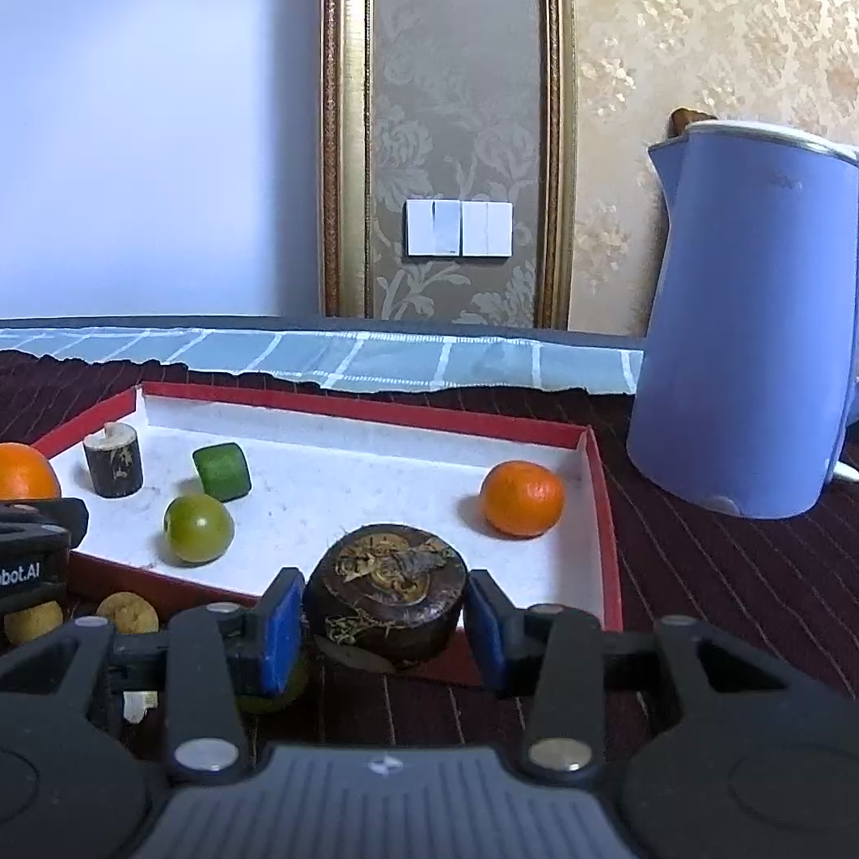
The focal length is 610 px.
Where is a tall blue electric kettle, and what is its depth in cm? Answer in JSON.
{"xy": [759, 325], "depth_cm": 29.0}
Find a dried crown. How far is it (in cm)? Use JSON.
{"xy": [387, 594], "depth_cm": 12.9}
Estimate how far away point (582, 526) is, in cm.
30.1
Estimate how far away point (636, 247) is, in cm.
102.1
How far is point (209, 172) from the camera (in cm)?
93.0
